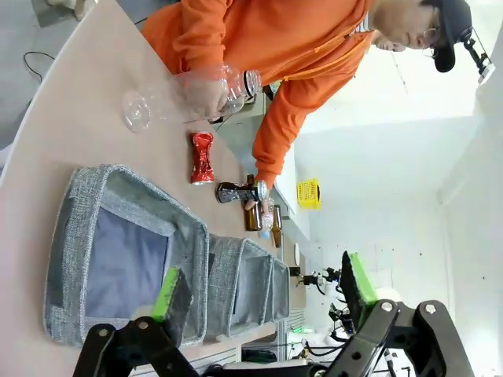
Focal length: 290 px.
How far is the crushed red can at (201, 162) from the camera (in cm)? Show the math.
Real size ≈ 11.9 cm
Edges: (201, 131), (202, 183)
Apparent size = sqrt((202 - 201)^2 + (183 - 131)^2) = 52 px
Depth = focal length * real size / apparent size = 290 * 11.9 / 52 = 66.4 cm
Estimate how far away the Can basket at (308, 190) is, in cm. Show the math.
Real size ≈ 25.9 cm
Edges: (307, 180), (310, 208)
Apparent size = sqrt((310 - 307)^2 + (208 - 180)^2) = 28 px
Depth = focal length * real size / apparent size = 290 * 25.9 / 28 = 268.2 cm
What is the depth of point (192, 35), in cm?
51.1
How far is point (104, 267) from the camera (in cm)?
36.0
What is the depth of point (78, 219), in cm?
28.0
